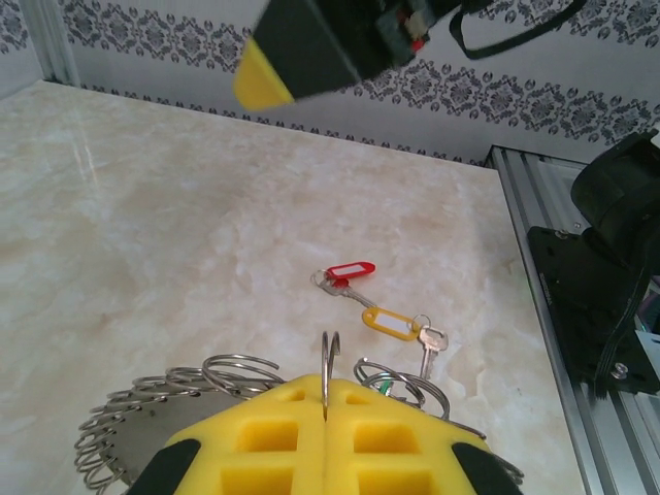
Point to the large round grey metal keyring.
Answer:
[135,419]

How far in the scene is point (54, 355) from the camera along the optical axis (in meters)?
0.29

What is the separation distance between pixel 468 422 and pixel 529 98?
48.9cm

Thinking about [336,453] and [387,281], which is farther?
[387,281]

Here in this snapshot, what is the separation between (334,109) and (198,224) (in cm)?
33.8

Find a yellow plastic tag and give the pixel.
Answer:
(390, 322)

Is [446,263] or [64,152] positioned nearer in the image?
[446,263]

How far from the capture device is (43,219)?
0.39 metres

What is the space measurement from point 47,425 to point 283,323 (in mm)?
170

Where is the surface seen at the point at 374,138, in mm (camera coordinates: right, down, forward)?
(84, -183, 662)

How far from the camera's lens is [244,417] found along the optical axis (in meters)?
0.07

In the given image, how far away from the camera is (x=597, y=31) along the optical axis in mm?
514

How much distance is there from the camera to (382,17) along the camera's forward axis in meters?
0.18

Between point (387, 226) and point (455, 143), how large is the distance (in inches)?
10.90

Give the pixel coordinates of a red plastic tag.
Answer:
(345, 271)

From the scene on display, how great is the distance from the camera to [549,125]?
596 mm

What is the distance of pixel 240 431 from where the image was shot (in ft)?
0.23

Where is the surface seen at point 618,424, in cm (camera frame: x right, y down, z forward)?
(21.9, 12.9, 29.8)

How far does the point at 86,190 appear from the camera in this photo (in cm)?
43.4

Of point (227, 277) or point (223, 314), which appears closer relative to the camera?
point (223, 314)
